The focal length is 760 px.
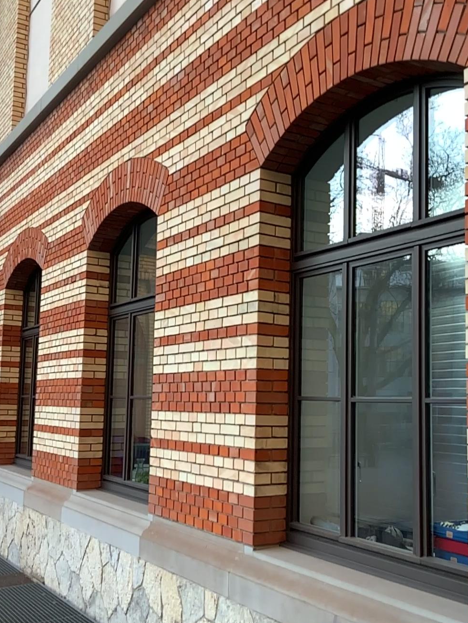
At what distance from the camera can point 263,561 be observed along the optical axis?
14.2 feet

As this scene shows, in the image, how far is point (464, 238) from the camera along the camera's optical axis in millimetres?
3210

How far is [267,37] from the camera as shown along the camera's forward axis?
482 centimetres

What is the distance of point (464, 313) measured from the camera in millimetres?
3155

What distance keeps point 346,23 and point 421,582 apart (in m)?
2.93

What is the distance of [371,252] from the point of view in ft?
13.8

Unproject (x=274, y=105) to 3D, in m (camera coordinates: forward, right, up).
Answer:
(4.69, 0.25, 1.27)

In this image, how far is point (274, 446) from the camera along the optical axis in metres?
4.67

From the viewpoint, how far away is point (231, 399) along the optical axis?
4.88 m

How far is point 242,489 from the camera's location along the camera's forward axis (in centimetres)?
474

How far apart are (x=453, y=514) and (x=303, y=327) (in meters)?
1.62

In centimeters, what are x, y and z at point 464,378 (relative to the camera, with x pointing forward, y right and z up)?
(314, 97, -28)

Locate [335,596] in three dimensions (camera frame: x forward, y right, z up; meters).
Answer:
(3.69, 0.50, -1.40)

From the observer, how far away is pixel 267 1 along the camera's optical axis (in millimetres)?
4870
